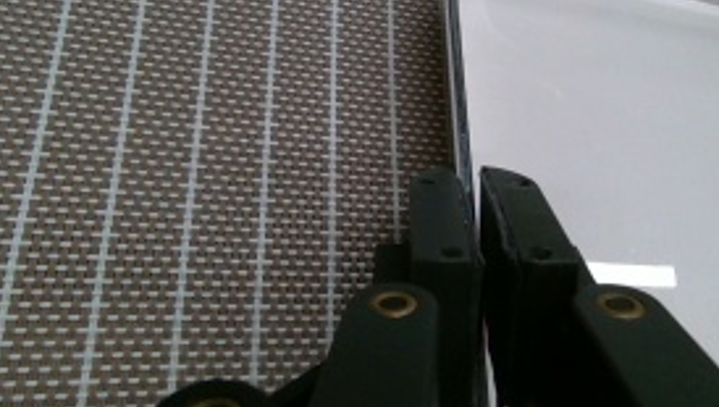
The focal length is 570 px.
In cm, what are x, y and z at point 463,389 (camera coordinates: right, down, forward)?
(1.4, 2.5, 7.6)

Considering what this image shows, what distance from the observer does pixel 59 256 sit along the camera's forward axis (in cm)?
9.8

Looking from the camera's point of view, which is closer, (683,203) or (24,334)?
(24,334)

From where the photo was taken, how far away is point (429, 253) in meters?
0.076

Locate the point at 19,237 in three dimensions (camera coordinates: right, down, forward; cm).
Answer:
(-5.4, 0.5, 9.8)

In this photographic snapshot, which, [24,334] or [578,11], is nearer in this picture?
[24,334]

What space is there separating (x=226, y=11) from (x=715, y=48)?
13.1cm

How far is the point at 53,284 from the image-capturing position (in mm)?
97

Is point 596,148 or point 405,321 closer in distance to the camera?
point 405,321

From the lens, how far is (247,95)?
114 millimetres

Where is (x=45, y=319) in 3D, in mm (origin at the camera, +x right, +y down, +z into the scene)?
(-49, 18, 95)

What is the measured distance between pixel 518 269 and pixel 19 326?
0.251 ft

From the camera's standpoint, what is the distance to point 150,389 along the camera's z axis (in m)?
0.095

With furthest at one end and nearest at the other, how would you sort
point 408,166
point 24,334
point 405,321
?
point 408,166 > point 24,334 > point 405,321

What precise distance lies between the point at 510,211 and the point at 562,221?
0.031m

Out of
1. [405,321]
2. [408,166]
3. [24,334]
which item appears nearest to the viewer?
[405,321]

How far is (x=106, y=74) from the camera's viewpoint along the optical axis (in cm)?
10.9

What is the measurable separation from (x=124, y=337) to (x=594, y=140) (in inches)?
3.87

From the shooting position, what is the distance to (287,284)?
105 mm

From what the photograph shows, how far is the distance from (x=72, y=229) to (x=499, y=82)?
8.4 centimetres

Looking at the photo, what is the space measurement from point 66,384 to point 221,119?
0.051m

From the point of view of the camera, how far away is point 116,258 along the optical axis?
3.94 inches

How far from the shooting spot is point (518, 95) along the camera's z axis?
0.117m
